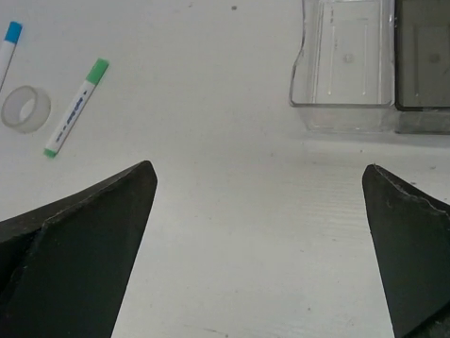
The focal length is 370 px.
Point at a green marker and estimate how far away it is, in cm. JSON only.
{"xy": [73, 111], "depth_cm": 40.8}
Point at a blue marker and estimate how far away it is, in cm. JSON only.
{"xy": [4, 58], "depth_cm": 46.1}
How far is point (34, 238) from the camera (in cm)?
7.6
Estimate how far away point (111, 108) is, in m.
0.408
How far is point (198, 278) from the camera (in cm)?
32.5
